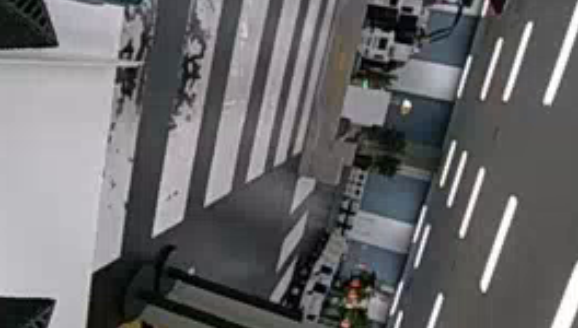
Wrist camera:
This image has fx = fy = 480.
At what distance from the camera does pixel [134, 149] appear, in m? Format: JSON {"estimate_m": 2.159}
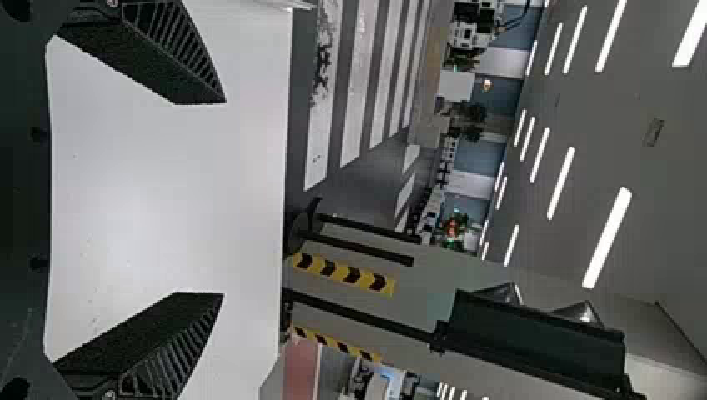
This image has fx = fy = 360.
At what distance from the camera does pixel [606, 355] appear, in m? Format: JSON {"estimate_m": 1.518}
